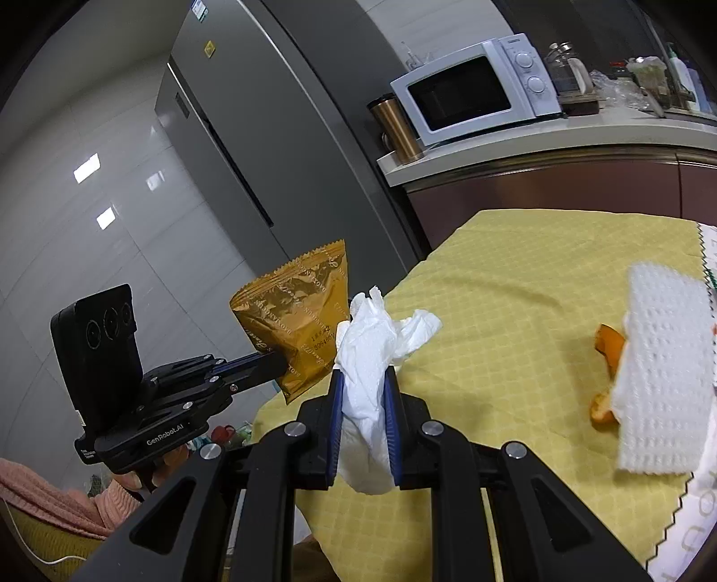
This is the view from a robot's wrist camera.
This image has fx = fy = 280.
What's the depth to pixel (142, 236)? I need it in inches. Around 38.3 inches
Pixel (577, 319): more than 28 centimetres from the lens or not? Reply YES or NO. NO
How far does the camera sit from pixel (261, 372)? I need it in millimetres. Around 167 millimetres
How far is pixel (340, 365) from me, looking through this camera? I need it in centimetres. Around 12.3 centimetres
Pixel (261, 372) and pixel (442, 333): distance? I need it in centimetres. Around 16.3 centimetres
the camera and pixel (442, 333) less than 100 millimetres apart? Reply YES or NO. NO
